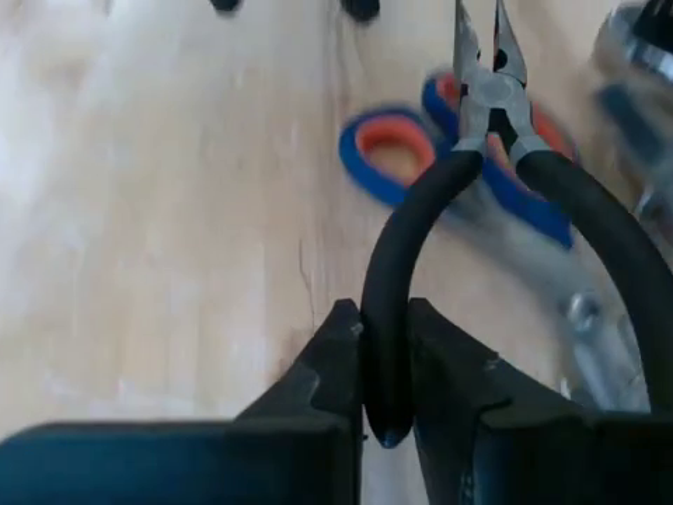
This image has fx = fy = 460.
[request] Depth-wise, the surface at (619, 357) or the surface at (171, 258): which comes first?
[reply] the surface at (619, 357)
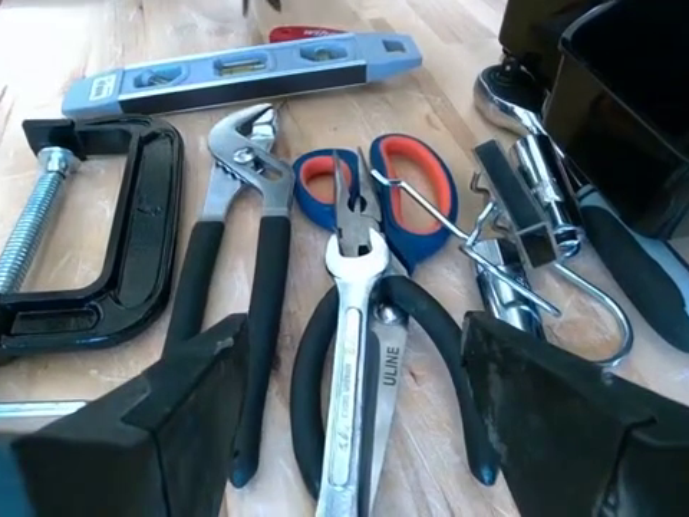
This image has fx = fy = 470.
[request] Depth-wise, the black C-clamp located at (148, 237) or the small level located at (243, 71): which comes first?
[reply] the black C-clamp
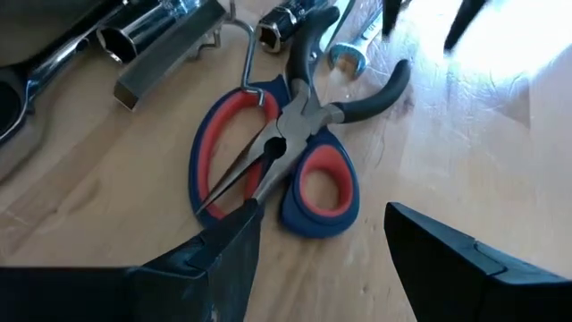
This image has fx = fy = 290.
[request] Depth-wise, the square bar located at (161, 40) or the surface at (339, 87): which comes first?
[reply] the square bar located at (161, 40)
